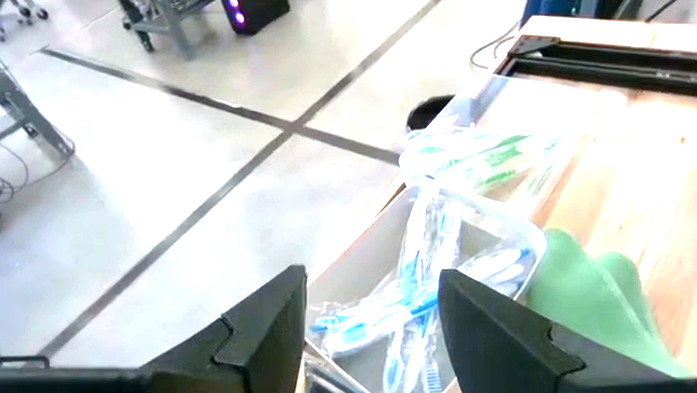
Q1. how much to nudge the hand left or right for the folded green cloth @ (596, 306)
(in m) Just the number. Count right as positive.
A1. 0.212

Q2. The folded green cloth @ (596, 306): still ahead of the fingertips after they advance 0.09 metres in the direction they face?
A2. Yep.

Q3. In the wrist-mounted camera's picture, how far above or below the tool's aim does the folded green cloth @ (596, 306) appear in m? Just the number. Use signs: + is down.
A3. 0.134

